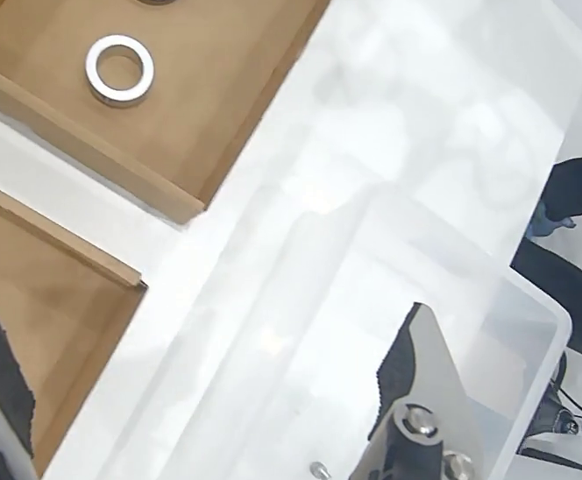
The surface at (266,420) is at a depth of 34.6 cm.
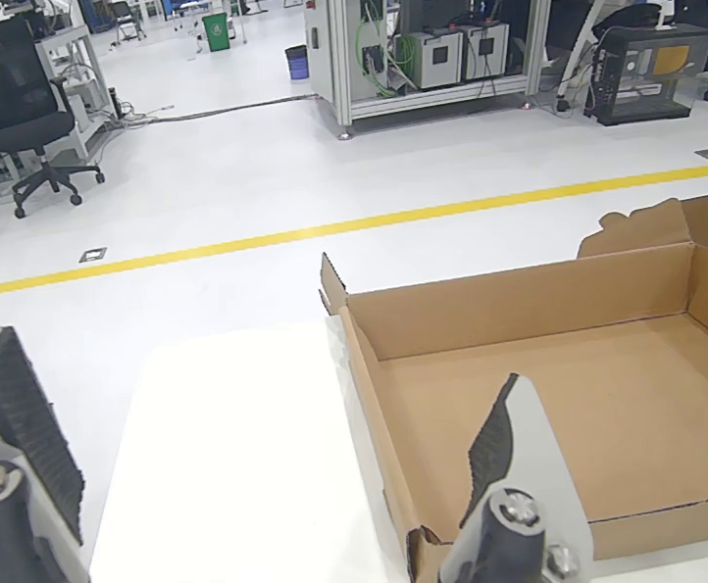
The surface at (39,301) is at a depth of 187.2 cm.
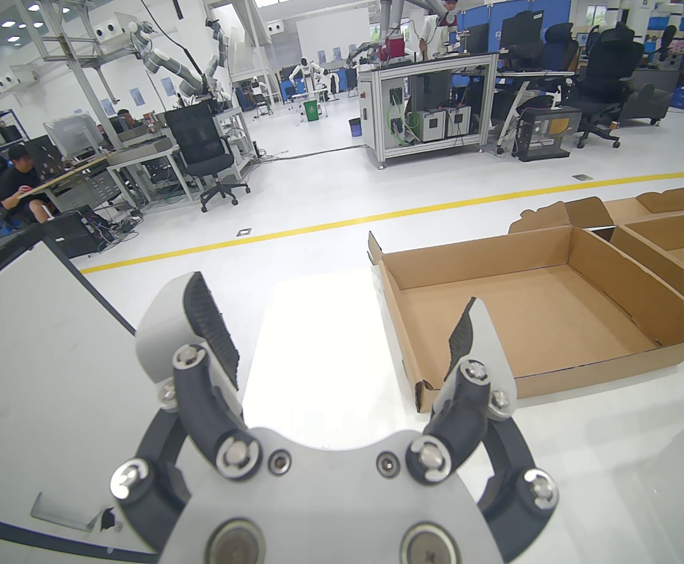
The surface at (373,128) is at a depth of 276.3 cm.
